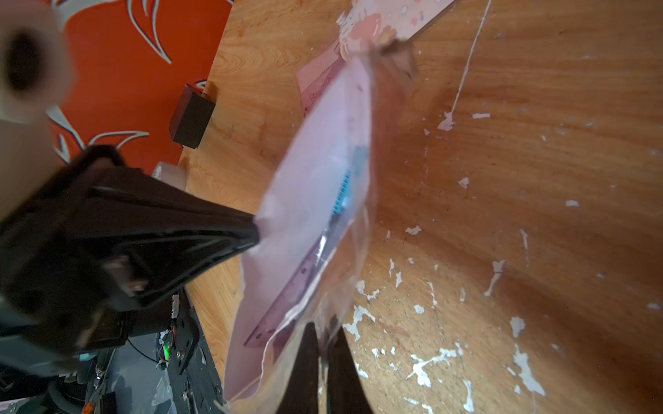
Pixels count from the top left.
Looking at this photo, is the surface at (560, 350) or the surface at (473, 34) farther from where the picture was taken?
surface at (473, 34)
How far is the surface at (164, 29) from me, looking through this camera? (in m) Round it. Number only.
0.50
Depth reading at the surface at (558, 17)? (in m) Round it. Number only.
0.14
